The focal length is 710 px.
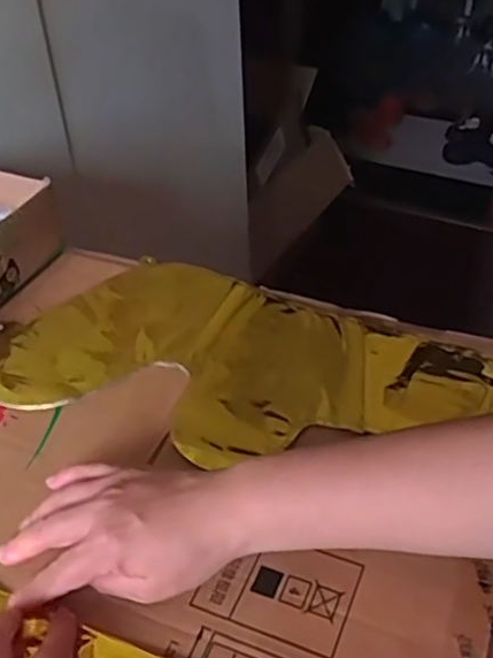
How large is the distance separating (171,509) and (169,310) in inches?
11.14

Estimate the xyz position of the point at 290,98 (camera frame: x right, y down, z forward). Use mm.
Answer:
(120, -620, 1966)

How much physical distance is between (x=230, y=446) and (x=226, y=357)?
0.096 meters

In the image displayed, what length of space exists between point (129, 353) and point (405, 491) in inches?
11.79

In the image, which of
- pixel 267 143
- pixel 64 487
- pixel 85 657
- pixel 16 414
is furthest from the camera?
pixel 267 143

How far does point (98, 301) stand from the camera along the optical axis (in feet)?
2.171

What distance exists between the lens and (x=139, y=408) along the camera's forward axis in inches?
21.64

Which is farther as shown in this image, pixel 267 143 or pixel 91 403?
pixel 267 143

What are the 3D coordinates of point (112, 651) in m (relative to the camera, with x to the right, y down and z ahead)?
(-0.077, 0.186, 0.403)

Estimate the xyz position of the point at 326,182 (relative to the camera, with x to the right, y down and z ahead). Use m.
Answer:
(0.251, -0.451, 2.237)

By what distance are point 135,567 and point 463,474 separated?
0.189 meters

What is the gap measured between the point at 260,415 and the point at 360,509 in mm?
167

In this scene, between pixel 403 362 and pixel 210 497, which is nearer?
pixel 210 497

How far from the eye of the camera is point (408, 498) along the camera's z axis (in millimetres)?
384

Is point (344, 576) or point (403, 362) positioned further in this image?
point (403, 362)

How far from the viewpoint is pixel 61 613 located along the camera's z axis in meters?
0.414

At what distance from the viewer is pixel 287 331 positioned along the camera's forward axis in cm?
62.1

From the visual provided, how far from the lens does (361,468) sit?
0.393 m

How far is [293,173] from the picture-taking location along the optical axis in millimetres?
2148

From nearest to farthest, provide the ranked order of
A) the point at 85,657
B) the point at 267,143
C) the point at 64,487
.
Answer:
the point at 85,657 < the point at 64,487 < the point at 267,143

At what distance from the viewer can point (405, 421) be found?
21.56 inches

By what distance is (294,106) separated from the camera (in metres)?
1.987

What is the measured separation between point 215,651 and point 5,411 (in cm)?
26.2
